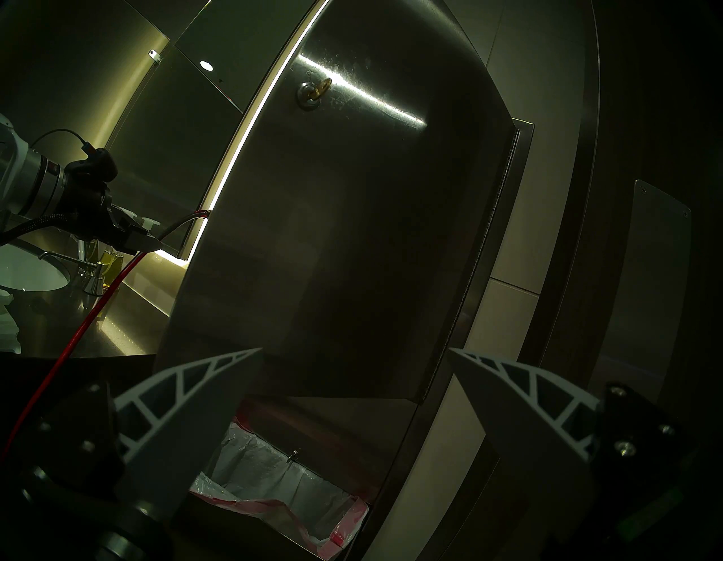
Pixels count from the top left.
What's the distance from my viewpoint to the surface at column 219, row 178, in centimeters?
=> 58.7
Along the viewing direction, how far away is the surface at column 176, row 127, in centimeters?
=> 70.4
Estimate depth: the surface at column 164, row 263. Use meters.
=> 0.661
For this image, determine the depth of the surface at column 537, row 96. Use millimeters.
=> 463
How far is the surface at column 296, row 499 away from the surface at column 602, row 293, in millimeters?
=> 661
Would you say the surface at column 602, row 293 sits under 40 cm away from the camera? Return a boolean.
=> true
